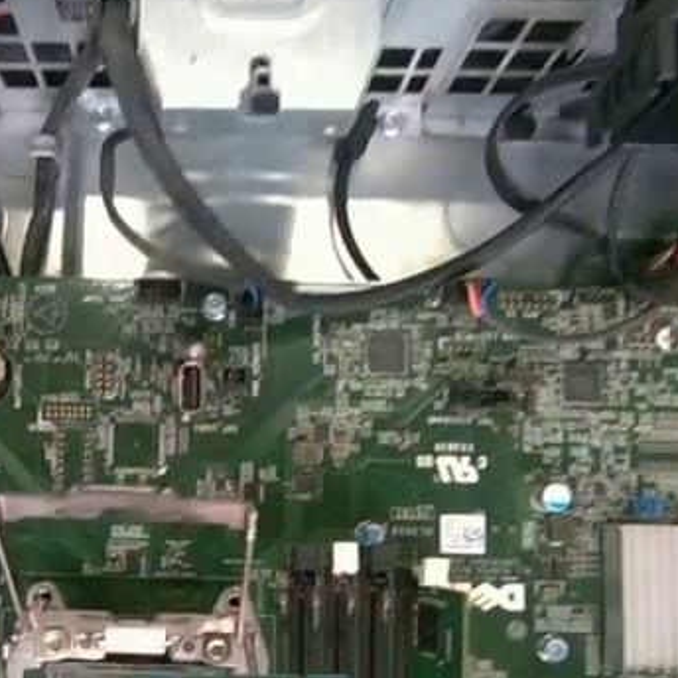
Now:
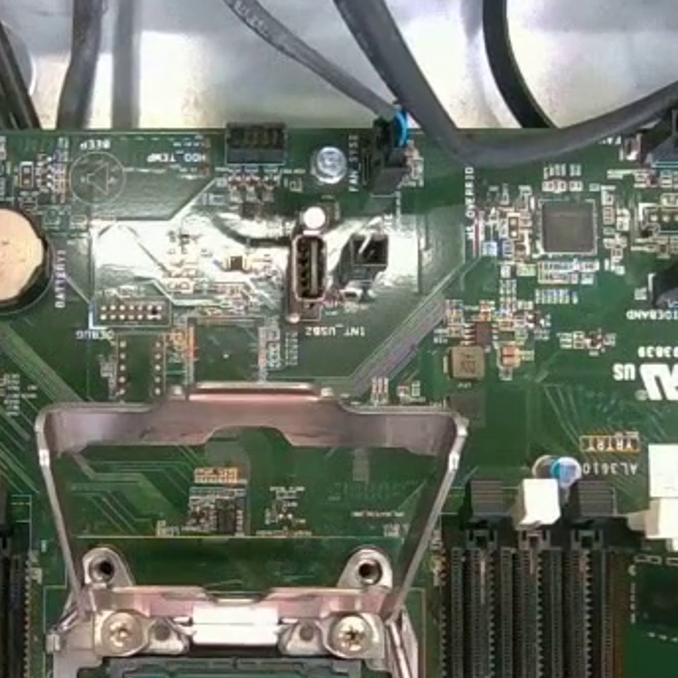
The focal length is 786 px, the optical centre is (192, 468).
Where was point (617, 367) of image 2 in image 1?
[420, 458]
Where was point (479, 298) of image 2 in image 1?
[321, 406]
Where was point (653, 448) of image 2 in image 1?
[444, 517]
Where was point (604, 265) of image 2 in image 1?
[412, 382]
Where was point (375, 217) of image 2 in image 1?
[247, 345]
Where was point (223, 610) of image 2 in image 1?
[126, 629]
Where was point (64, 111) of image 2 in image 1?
[26, 257]
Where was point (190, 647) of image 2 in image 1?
[103, 655]
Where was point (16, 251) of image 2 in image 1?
out of view
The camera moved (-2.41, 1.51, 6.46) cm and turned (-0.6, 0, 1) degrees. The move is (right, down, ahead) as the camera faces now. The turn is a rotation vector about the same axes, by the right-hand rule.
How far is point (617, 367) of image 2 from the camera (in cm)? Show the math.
Match in image 1: (420, 458)
Lens distortion: small
Corrected for the turn = (420, 458) rotated by (0.6, 0, -1) degrees = (420, 446)
Parallax in x = 420 - 617 = -197 px
Pixels from centre = 420 - 192 = 228 px
Depth = (focal length * move right - pixels from centre * move ahead) / parallax = (786 * (-2.41) - 228 * 6.46) / (-197) = (-1894.26 - 1472.88) / (-197) = -3367.14 / (-197) = 17.1 cm
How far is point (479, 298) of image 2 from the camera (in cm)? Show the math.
Match in image 1: (321, 406)
Lens distortion: small
Corrected for the turn = (321, 406) rotated by (0.6, 0, -1) degrees = (320, 395)
Parallax in x = 320 - 479 = -159 px
Pixels from centre = 320 - 192 = 128 px
Depth = (focal length * move right - pixels from centre * move ahead) / parallax = (786 * (-2.41) - 128 * 6.46) / (-159) = (-1894.26 - 826.88) / (-159) = -2721.14 / (-159) = 17.1 cm
